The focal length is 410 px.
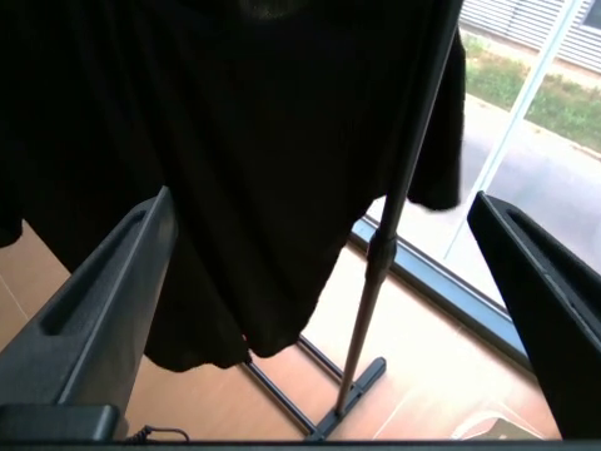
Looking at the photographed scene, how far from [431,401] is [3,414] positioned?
1.207 metres

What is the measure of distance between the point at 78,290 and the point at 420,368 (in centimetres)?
120.5

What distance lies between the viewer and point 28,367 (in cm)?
7.8

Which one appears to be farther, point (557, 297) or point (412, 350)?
point (412, 350)

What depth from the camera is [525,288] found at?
112 mm

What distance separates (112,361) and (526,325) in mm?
108

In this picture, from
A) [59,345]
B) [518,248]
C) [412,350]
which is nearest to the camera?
[59,345]

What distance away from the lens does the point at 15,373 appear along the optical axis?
7.7cm

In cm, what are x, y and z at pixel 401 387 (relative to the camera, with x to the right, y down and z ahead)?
(28.2, 45.3, 113.1)

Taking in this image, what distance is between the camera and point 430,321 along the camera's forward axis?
1251 millimetres

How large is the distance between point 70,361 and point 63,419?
12mm

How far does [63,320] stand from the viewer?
0.090 metres

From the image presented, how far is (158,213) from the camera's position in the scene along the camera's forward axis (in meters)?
0.131

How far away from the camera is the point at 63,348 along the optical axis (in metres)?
0.082

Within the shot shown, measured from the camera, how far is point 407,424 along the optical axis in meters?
1.075

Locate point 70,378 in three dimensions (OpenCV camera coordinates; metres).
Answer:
(-0.045, 0.030, 0.078)

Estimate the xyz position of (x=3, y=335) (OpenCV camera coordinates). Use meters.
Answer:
(-0.887, 0.327, 1.176)

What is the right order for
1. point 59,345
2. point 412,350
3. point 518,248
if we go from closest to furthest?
point 59,345 < point 518,248 < point 412,350

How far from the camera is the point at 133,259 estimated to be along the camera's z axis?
0.353 ft

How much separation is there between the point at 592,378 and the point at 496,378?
123.9cm

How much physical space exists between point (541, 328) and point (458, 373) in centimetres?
119.1

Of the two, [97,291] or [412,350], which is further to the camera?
[412,350]
